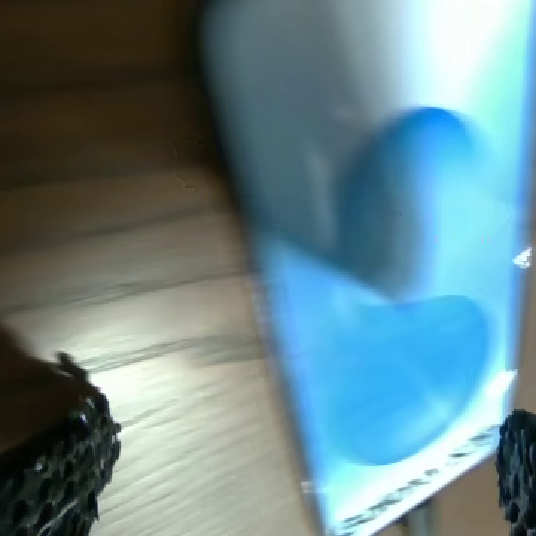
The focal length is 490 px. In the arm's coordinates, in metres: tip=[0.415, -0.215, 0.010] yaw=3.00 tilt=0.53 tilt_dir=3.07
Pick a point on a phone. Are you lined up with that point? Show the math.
Phone: pixel (377, 94)
Where the gripper would land: (255, 384)
Error right in the picture: about 0.023 m
Error up in the picture: about 0.063 m
Picture right, in the arm's axes = (cos(yaw), sin(yaw)) = (cos(3.00), sin(3.00)) = (-0.990, 0.141)
Picture up, in the arm's axes = (-sin(yaw), cos(yaw)) = (-0.141, -0.990)
Move = error right * picture right + error up * picture up = 0.023 * (-0.990, 0.141) + 0.063 * (-0.141, -0.990) = (-0.032, -0.059) m
New position = tip + move = (0.415, -0.215) + (-0.032, -0.059) = (0.383, -0.274) m
Distance to move = sqrt((-0.032)^2 + (-0.059)^2) = 0.067 m
Lined up (within 0.02 m)? 0.067 >= 0.02, so no
